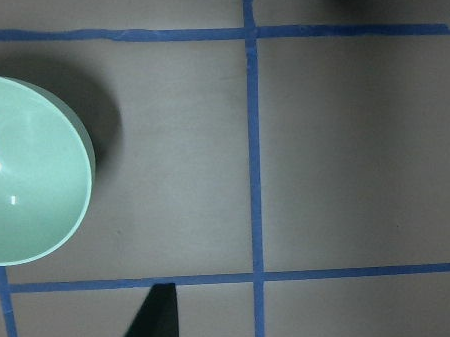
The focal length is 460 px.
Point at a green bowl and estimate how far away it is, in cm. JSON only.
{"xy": [24, 147], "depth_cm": 40.1}
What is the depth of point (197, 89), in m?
0.413
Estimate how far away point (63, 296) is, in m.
0.447
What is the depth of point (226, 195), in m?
0.438
